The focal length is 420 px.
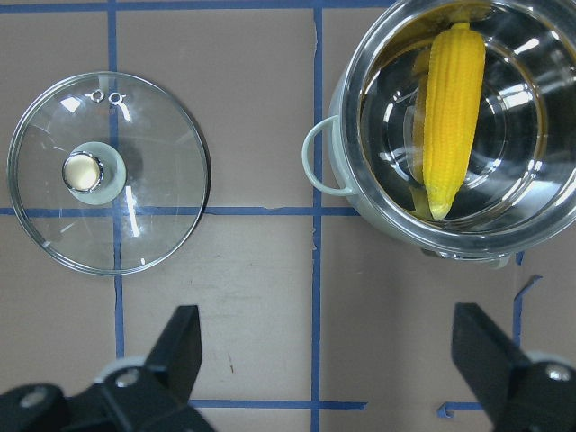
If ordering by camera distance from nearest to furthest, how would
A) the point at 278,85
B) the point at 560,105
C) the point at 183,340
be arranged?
the point at 183,340 → the point at 560,105 → the point at 278,85

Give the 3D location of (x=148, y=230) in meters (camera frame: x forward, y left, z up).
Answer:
(0.503, 0.176, -0.019)

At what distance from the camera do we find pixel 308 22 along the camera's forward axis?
1.580ft

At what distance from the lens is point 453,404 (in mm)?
508

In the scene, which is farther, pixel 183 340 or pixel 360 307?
pixel 360 307

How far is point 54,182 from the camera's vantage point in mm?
501

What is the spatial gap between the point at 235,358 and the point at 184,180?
22.4cm

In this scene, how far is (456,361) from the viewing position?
0.142 meters

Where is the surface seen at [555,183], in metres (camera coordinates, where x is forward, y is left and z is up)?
(0.385, -0.239, 0.029)

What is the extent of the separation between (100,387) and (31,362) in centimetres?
52.7

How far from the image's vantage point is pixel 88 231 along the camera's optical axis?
0.504 m

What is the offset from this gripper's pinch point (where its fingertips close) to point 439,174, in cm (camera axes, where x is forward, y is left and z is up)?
(24.6, -12.7, 7.7)

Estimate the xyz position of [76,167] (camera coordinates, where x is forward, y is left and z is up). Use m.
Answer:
(0.429, 0.224, 0.048)

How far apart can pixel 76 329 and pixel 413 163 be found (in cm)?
44.4

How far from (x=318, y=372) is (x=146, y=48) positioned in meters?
0.434

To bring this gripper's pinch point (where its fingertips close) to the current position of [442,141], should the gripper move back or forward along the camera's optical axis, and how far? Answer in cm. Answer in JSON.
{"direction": "forward", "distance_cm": 24.0}

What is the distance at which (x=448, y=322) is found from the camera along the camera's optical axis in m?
0.501

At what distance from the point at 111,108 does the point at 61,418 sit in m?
0.465

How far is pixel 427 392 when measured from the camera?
508mm

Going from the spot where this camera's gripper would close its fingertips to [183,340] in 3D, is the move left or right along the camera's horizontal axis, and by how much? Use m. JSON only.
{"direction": "left", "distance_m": 0.044}

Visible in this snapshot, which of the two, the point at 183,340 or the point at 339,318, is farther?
the point at 339,318

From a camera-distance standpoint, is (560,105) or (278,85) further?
(278,85)

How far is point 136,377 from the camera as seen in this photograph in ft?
0.326

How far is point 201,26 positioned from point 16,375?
1.577 ft

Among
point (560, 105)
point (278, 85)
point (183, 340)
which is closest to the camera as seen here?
point (183, 340)

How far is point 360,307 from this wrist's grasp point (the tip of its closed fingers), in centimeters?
35.7

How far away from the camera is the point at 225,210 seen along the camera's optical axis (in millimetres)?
499
